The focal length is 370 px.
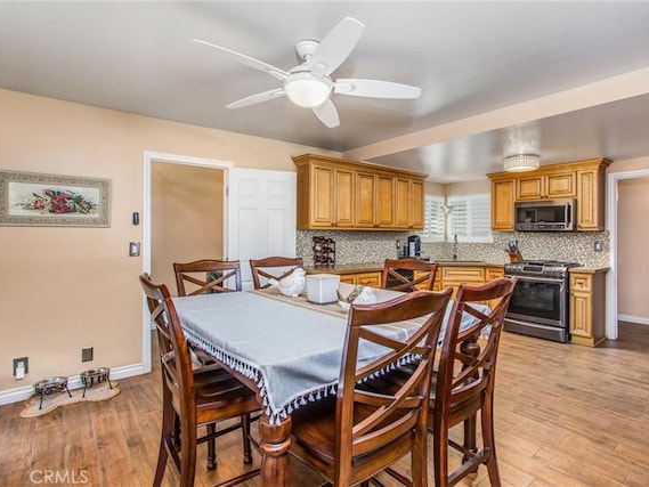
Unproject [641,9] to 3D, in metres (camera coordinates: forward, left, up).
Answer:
(1.69, -1.53, 1.13)

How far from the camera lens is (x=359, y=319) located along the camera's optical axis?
3.36ft

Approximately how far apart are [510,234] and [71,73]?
5494 mm

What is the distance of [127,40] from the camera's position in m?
2.13

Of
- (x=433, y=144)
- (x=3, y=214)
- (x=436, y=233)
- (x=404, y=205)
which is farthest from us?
(x=436, y=233)

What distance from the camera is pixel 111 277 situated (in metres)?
3.31

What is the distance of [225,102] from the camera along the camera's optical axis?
10.0ft

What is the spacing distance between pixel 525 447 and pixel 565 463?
211 mm

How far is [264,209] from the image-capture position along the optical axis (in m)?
4.04

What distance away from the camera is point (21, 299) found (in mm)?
2947

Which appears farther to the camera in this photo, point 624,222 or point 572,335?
point 624,222

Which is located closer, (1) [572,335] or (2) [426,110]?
(2) [426,110]

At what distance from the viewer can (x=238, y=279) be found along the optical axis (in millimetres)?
2848

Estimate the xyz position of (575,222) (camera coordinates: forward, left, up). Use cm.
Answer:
(442, -313, 26)

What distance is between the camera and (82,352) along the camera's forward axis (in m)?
3.19

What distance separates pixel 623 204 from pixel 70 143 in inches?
269

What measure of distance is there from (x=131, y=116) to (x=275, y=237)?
5.81 ft

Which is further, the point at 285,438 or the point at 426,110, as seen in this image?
the point at 426,110

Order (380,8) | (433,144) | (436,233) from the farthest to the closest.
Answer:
(436,233)
(433,144)
(380,8)

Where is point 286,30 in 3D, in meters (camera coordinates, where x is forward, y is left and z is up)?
(1.97, 0.20, 1.14)

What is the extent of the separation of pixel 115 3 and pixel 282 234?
264 cm

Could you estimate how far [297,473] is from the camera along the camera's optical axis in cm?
197

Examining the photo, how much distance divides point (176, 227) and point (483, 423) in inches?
183
